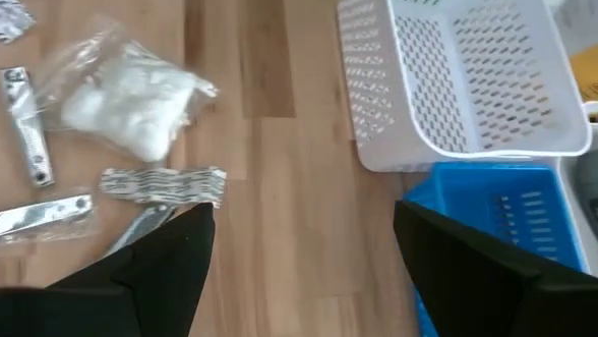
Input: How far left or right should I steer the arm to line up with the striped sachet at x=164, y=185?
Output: 86 millimetres left
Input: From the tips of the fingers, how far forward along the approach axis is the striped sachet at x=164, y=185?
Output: 100 millimetres
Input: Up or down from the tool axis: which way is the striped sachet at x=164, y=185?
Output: down
